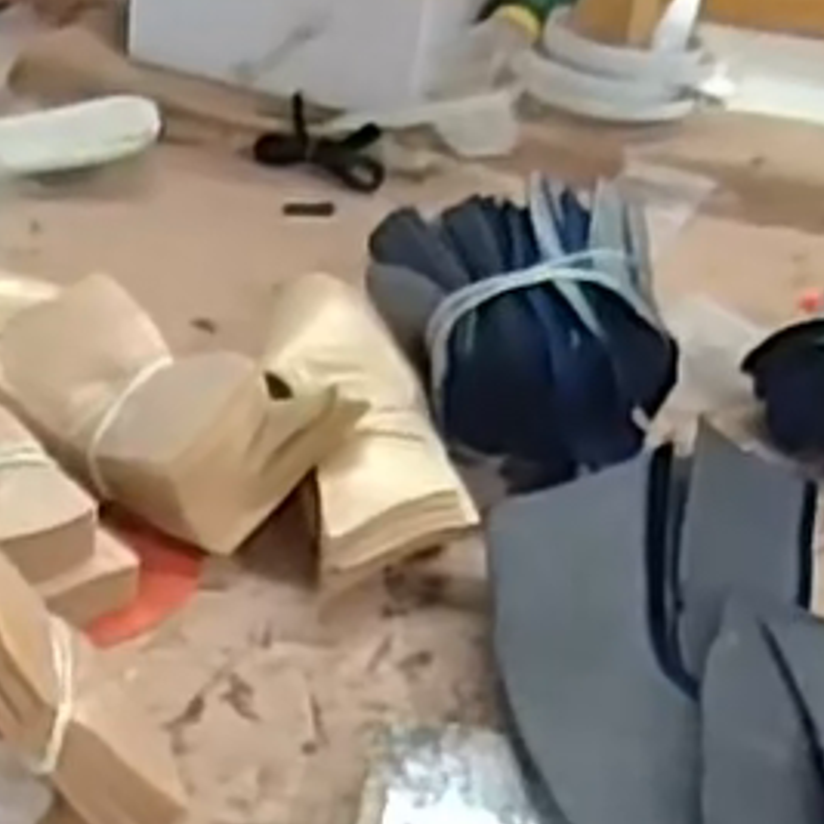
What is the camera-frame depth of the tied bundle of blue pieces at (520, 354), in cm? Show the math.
Edge pixels: (479, 194), (556, 484)
Physical size parallel to the image plane: about 11.7 cm
Apparent size = sqrt((556 - 479)^2 + (484 - 194)^2) = 300 px
Focal length: about 1810 px
Distance from the camera = focal length * physical size / apparent size = 1810 * 11.7 / 300 = 70.6 cm
